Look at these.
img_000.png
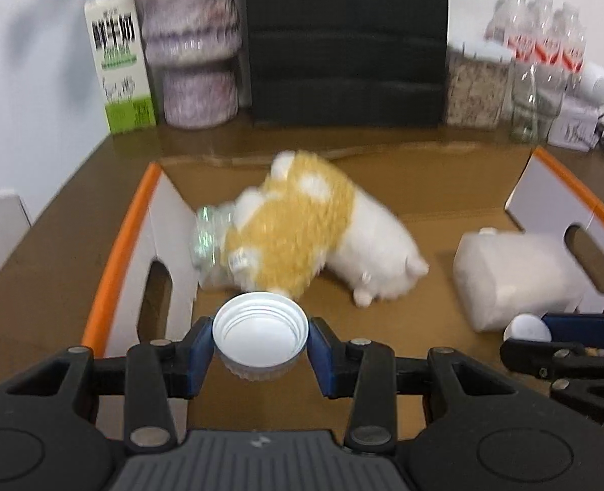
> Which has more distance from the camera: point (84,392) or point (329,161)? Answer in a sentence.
Comparing point (84,392) and point (329,161), the more distant object is point (329,161).
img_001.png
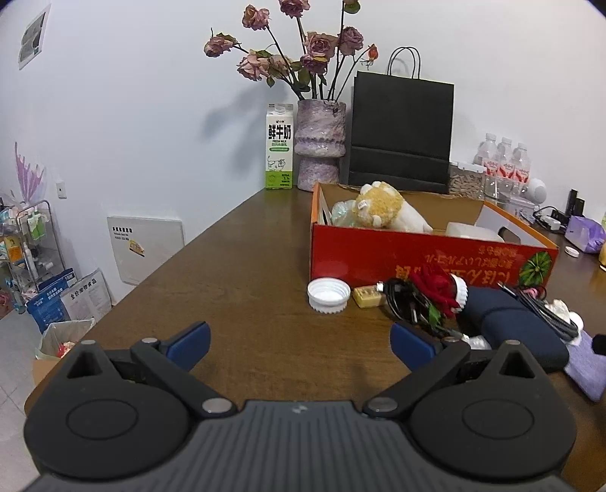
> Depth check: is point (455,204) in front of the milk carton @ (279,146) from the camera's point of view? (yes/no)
Yes.
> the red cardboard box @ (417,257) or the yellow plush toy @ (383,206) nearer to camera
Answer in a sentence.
Out of the red cardboard box @ (417,257) and the yellow plush toy @ (383,206), closest to the camera is the red cardboard box.
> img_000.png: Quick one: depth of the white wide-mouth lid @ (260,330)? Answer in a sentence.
The depth of the white wide-mouth lid @ (260,330) is 14.1 cm.
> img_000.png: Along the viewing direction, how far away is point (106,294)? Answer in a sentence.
Point (106,294) has a depth from the camera of 16.2 cm.
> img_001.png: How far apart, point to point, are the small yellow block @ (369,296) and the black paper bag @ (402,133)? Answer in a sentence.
As the crow flies, the small yellow block @ (369,296) to the black paper bag @ (402,133) is 52.4 cm.
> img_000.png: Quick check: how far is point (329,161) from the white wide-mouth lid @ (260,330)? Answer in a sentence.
The Euclidean distance from point (329,161) to the white wide-mouth lid @ (260,330) measures 17.5 cm.
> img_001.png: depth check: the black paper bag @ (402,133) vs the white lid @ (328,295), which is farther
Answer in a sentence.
Of the black paper bag @ (402,133) and the white lid @ (328,295), the one farther from the camera is the black paper bag.
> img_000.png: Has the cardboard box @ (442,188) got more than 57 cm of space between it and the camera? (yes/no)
No.
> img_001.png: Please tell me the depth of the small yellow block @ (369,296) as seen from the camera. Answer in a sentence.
The z-distance from the camera to the small yellow block @ (369,296) is 27.3 cm.
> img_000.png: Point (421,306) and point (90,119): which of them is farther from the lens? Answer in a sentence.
Of point (421,306) and point (90,119), the one sitting further away is point (90,119).
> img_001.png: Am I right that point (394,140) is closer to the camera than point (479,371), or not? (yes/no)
No.
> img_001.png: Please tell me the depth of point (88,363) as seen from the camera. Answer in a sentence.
The photo places point (88,363) at a depth of 7.3 cm.
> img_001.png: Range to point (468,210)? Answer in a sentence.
The camera is separated from point (468,210) by 46.9 cm.
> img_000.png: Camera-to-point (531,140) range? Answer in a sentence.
Seen from the camera, point (531,140) lies at a depth of 46.6 cm.
